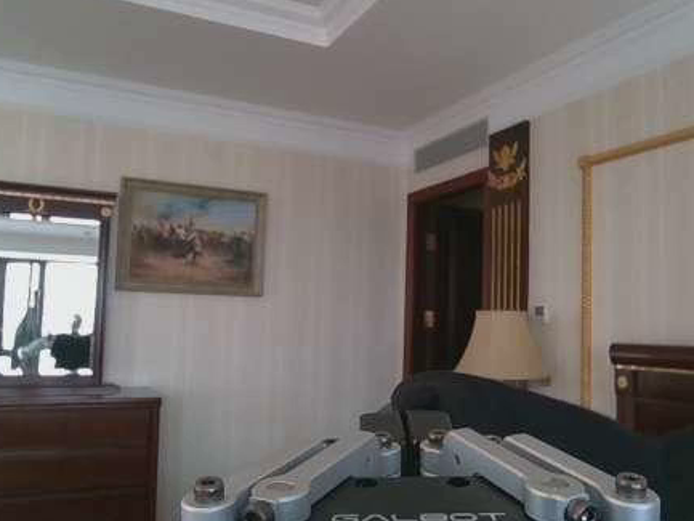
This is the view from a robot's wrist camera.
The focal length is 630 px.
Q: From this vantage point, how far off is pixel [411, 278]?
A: From where the picture was taken, pixel [411, 278] is about 3.90 meters away.
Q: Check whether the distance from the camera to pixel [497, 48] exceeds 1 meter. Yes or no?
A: yes
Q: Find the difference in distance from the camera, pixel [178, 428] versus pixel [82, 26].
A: From the camera, pixel [178, 428] is more distant than pixel [82, 26] by 0.61 meters.
